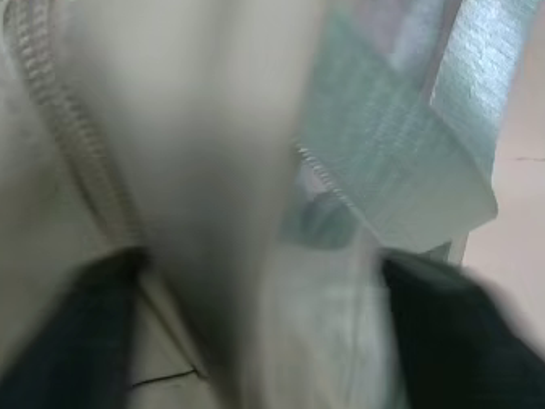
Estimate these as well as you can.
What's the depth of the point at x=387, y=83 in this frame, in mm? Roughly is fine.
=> 118
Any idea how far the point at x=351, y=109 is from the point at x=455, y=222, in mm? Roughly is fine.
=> 53
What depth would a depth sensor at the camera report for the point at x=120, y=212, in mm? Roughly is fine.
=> 100
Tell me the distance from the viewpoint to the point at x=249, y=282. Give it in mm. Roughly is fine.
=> 88
